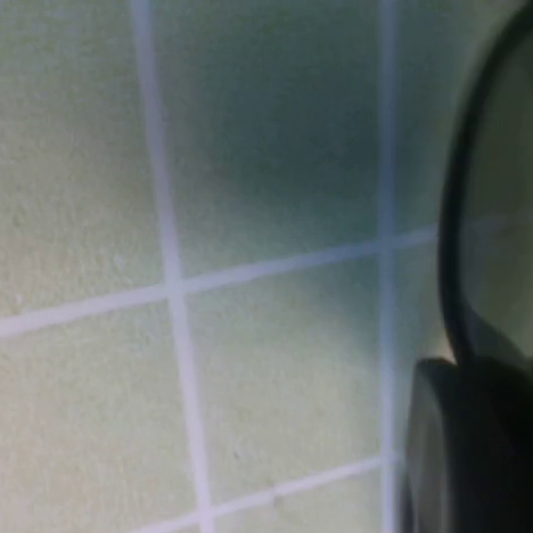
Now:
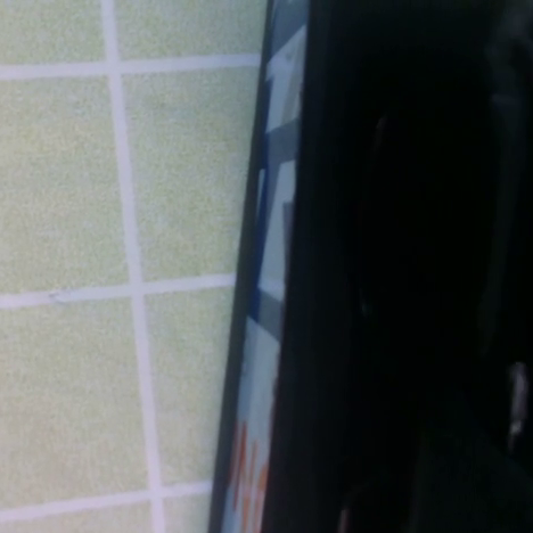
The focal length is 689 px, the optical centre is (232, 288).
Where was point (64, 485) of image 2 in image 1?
out of view
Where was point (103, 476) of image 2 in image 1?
out of view
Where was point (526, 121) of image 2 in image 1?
out of view
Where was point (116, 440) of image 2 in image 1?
out of view
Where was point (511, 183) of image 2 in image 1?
out of view
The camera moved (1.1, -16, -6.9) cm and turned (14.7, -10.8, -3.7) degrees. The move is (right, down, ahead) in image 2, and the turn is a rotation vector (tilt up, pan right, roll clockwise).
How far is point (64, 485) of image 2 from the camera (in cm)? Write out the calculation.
In image 1: out of view, so can't triangulate
Estimated depth ≈ 15.2 cm
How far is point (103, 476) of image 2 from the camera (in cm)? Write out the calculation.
In image 1: out of view, so can't triangulate
Estimated depth ≈ 15.3 cm
